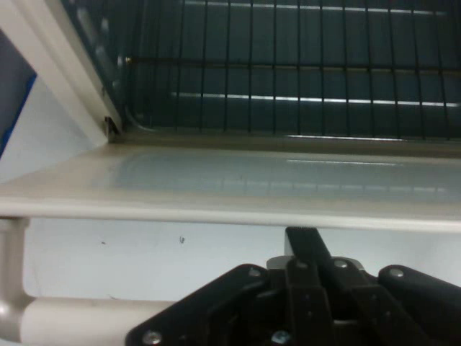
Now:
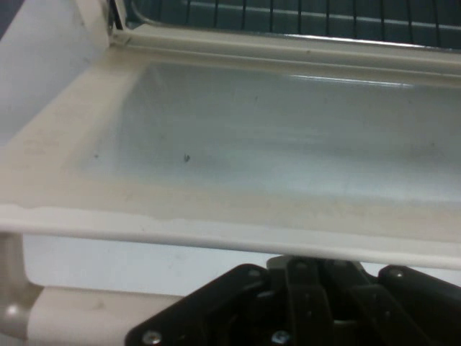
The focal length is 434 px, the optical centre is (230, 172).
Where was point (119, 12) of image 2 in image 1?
[117, 125]
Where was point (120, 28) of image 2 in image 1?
[117, 133]
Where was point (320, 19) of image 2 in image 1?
[294, 105]
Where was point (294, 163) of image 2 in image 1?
[275, 240]
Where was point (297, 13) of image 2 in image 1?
[273, 100]
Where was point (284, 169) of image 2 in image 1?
[267, 246]
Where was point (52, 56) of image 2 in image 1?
[59, 149]
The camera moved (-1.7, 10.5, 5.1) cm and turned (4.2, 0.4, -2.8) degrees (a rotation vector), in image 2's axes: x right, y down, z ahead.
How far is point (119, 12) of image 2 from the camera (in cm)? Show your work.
Match in image 1: (117, 125)
Lens distortion: small
With the camera's turn undone = (117, 125) rotated by (-4.2, -0.4, 2.8) degrees = (116, 151)
Parallax in y = 151 - 12 = 139 px
Pixels from centre = 151 - 172 = -21 px
Depth = (focal length * move down - pixels from centre * move ahead) / parallax = (434 * 10.5 - (-21) * 5.1) / 139 = (4557 - (-107.1)) / 139 = 4664.1 / 139 = 33.6 cm
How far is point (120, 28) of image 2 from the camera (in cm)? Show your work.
Match in image 1: (117, 133)
Lens distortion: small
With the camera's turn undone = (117, 133) rotated by (-4.2, -0.4, 2.8) degrees = (116, 159)
Parallax in y = 159 - 28 = 131 px
Pixels from centre = 159 - 172 = -13 px
Depth = (focal length * move down - pixels from centre * move ahead) / parallax = (434 * 10.5 - (-13) * 5.1) / 131 = (4557 - (-66.3)) / 131 = 4623.3 / 131 = 35.3 cm
